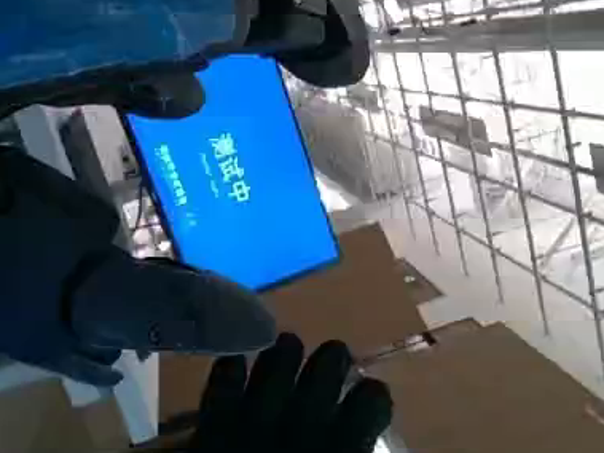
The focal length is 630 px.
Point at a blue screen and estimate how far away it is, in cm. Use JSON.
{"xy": [227, 182], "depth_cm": 138.4}
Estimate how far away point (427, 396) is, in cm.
325.0
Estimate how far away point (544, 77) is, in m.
3.71
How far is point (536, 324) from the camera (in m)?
3.93
